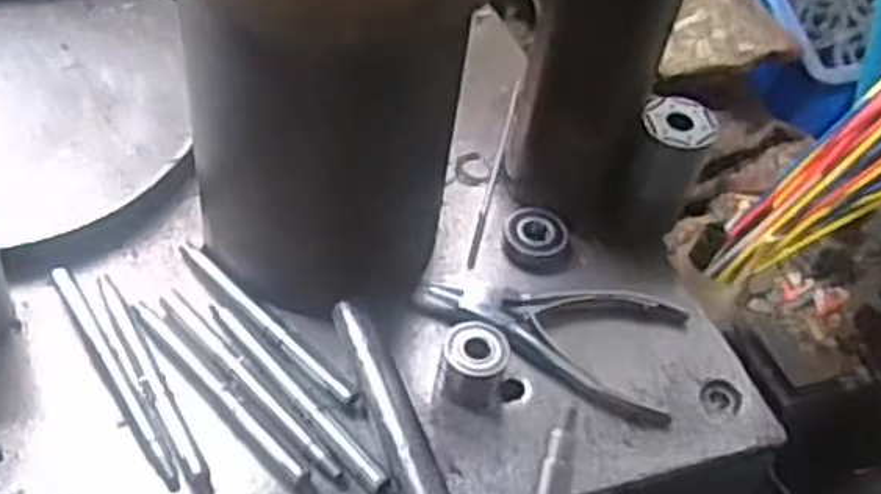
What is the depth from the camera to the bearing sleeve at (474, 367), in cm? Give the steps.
Edges: (474, 322), (474, 411)
Actual size parallel to the image plane: about 4.4 cm
Apparent size = 411 - 322 = 89 px
Focal length: about 990 px
Depth = focal length * actual size / apparent size = 990 * 4.4 / 89 = 48.9 cm
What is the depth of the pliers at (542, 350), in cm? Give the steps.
Edges: (420, 285), (683, 325)
Actual size parallel to the image plane: about 13.6 cm
Apparent size = sqrt((683 - 420)^2 + (325 - 285)^2) = 266 px
Depth = focal length * actual size / apparent size = 990 * 13.6 / 266 = 50.6 cm
